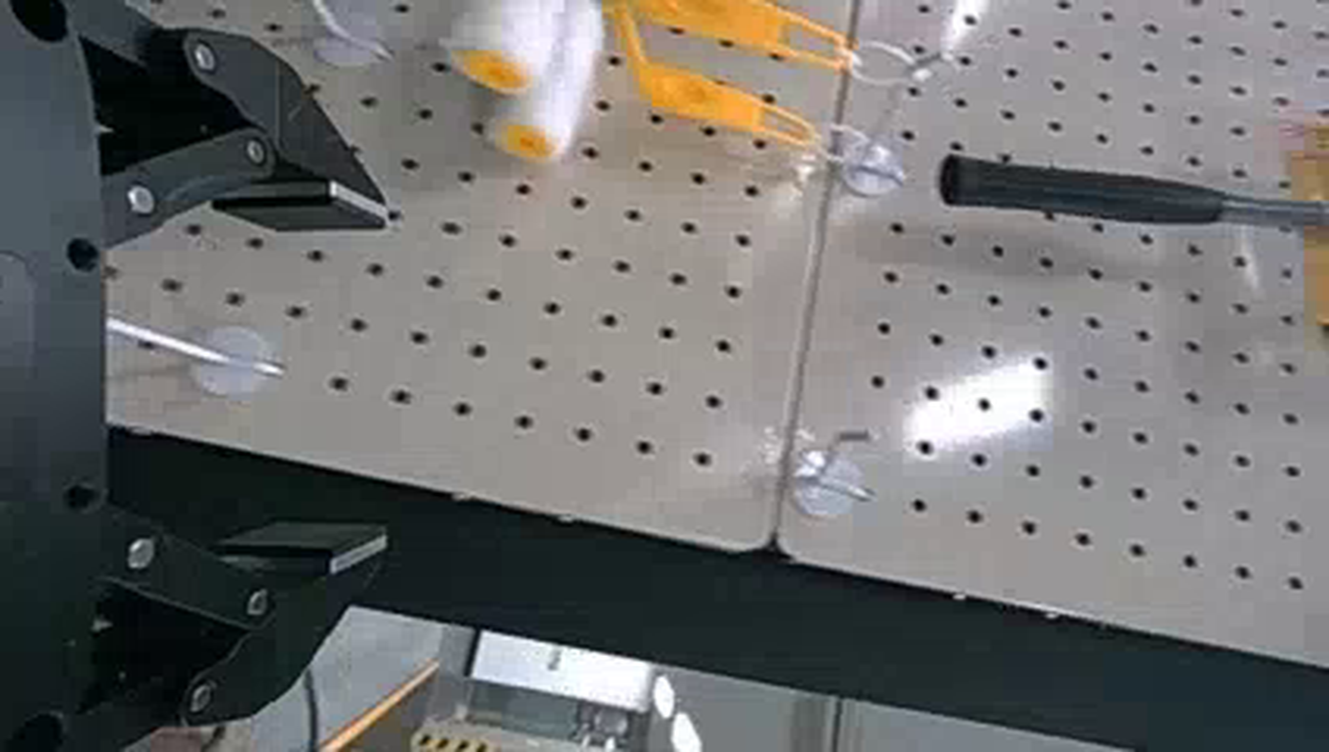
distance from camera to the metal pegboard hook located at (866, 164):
37 centimetres
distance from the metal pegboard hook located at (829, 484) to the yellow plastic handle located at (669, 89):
21 centimetres
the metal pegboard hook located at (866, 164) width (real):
4 centimetres
